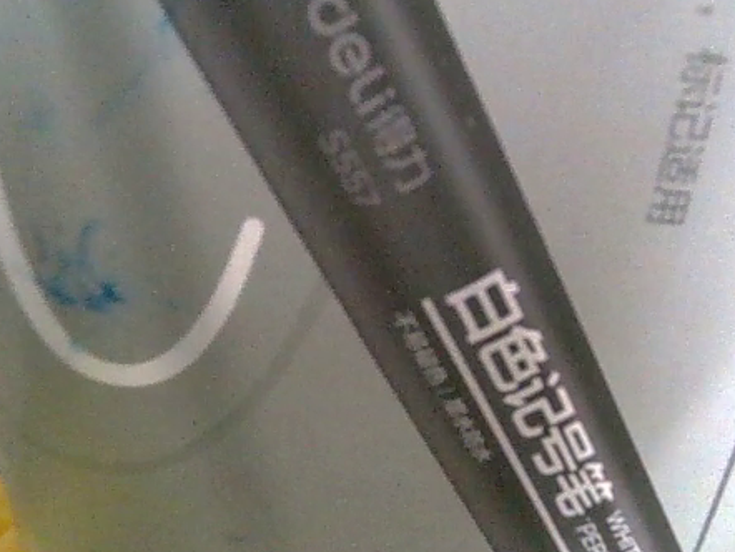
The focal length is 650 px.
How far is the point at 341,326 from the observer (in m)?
0.052

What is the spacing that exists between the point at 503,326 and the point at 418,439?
0.013 m

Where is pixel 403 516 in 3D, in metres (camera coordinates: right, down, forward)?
(0.003, 0.022, 0.060)

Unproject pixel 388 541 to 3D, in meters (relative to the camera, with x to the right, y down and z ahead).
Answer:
(0.002, 0.024, 0.062)

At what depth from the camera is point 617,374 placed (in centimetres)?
5.3

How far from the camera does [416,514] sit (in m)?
0.060

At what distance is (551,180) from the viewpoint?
0.154 ft

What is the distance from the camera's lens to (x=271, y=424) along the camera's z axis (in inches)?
2.20

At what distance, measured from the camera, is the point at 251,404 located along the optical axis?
55 millimetres

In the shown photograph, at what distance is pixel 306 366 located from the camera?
0.054 m

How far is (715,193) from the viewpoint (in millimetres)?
47

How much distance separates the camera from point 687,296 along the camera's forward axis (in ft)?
0.165

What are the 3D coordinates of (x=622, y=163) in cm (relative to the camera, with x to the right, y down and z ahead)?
(1.9, -0.8, 4.6)
